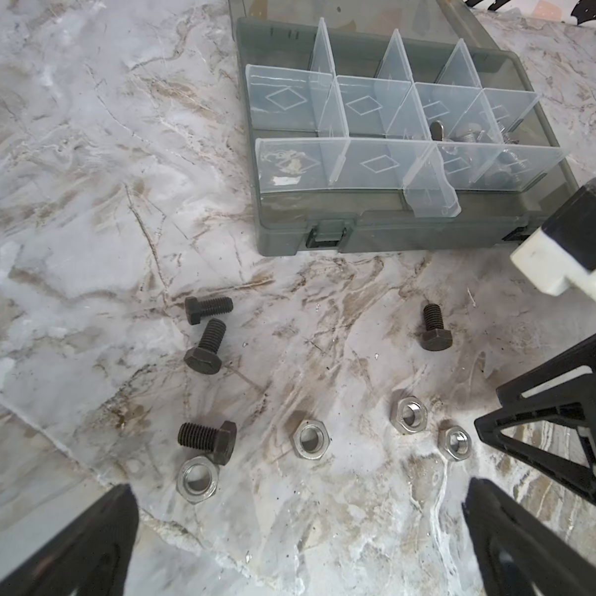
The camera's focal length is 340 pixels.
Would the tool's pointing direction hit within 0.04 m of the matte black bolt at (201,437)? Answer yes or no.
No.
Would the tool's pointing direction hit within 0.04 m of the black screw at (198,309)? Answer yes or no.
No.
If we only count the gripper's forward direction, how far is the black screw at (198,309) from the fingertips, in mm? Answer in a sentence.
The gripper's remaining advance to be level with the black screw at (198,309) is 143 mm.
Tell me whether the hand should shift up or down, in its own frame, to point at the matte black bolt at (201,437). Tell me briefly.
Shift down.
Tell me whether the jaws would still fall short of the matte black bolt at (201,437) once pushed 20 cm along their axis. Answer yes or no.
No.
